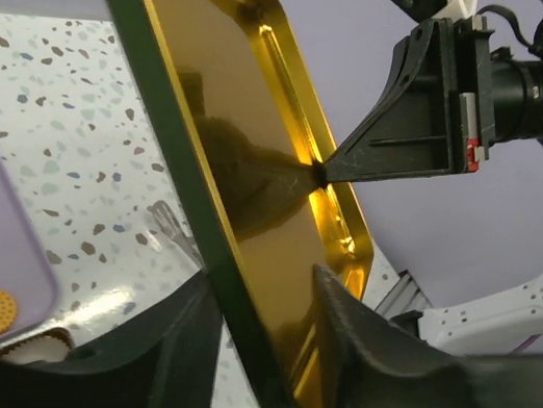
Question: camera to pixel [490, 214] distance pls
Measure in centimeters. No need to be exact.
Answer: 77 centimeters

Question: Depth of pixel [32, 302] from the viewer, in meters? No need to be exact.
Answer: 0.44 meters

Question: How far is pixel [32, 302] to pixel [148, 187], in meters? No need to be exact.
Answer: 0.22 meters

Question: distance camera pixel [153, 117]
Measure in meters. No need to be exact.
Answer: 0.12 meters

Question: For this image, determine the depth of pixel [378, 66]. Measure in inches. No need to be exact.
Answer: 32 inches

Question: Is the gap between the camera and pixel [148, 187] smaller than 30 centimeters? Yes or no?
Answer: No

